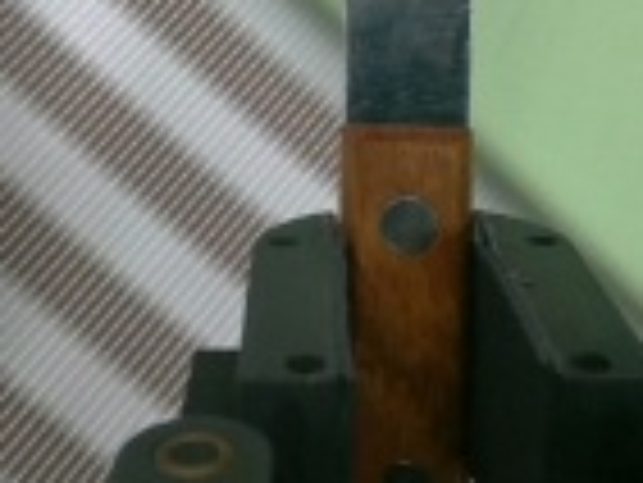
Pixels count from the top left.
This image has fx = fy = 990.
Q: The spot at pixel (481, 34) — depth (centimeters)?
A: 18 cm
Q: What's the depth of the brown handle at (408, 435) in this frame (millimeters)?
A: 95 mm
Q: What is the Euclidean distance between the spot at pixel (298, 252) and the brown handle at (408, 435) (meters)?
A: 0.02 m
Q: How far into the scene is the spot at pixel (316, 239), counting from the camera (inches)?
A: 4 in
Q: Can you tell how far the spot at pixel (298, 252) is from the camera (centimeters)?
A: 9 cm
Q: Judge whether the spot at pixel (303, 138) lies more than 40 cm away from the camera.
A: No
